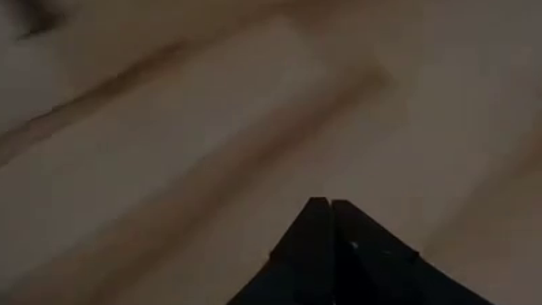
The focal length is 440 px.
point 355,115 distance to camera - 212 millimetres
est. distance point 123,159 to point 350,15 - 131 millimetres
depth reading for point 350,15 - 225 millimetres
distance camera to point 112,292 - 180 millimetres
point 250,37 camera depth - 214 millimetres
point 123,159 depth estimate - 192 millimetres
